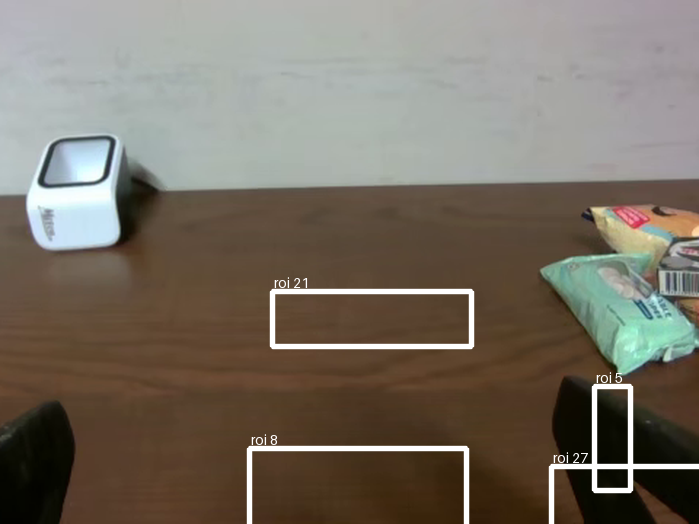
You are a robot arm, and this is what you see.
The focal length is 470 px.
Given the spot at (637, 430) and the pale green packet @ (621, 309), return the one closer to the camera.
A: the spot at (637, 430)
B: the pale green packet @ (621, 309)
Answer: A
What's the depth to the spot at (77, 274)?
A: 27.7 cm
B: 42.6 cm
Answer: B
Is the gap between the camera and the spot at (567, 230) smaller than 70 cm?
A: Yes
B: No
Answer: A
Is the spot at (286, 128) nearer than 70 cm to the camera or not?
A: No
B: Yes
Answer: B
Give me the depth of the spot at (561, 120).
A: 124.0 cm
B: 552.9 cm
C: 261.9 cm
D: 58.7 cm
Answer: D
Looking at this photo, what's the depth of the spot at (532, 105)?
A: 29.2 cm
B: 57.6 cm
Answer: B
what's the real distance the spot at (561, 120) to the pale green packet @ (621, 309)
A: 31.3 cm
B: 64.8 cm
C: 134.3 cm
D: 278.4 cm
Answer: A
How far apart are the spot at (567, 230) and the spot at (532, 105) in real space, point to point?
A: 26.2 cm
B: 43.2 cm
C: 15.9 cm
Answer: C
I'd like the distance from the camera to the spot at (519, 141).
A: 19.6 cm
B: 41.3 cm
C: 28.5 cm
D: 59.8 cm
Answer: D
